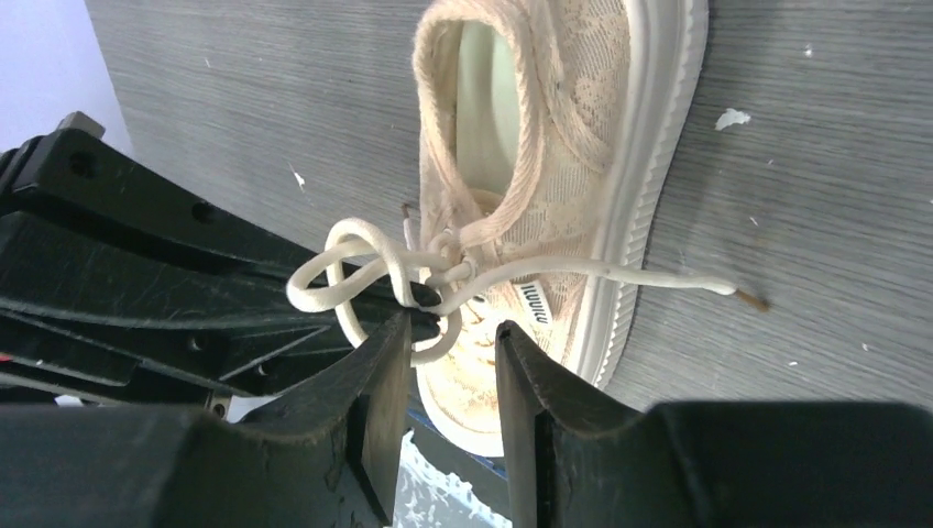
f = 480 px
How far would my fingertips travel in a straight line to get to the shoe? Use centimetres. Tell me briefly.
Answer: Estimated at 7.8 cm.
